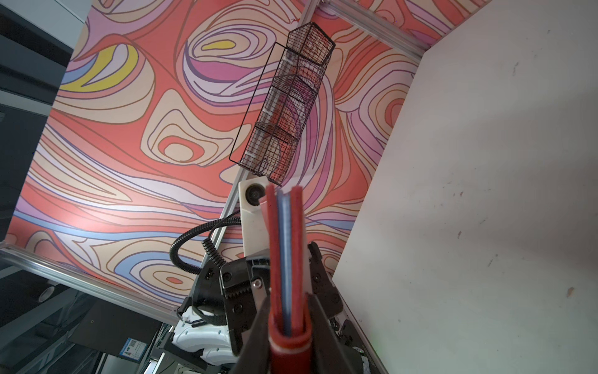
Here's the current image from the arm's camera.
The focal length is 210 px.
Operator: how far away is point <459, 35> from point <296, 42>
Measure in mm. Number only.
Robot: 404
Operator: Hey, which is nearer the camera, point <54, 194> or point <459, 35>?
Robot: point <459, 35>
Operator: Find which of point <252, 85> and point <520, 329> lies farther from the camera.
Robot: point <252, 85>
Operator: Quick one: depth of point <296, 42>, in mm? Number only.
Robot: 603
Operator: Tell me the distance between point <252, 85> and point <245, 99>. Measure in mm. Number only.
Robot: 46
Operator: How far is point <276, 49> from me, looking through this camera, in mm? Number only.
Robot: 639
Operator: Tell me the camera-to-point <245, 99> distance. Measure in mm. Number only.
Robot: 641
